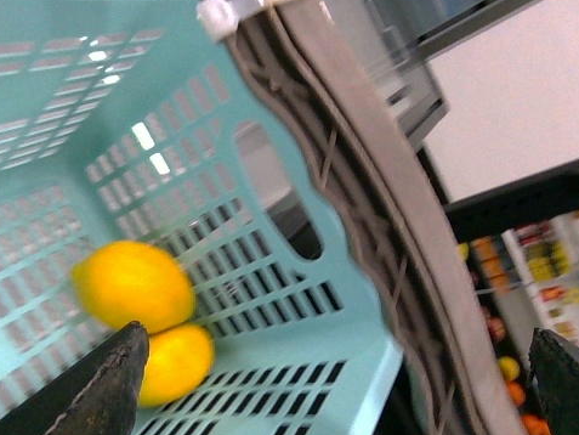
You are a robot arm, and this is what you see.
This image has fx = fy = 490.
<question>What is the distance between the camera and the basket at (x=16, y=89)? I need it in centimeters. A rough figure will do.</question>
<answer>The depth is 25cm.</answer>
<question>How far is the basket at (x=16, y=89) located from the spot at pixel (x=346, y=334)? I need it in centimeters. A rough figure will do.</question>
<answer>Roughly 25cm in a straight line.</answer>
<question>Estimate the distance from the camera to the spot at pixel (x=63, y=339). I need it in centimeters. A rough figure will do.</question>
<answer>Roughly 35cm from the viewpoint.</answer>
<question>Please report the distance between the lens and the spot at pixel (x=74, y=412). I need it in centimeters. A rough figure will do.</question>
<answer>Its depth is about 7cm.</answer>
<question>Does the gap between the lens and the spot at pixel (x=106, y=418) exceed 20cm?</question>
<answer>nope</answer>
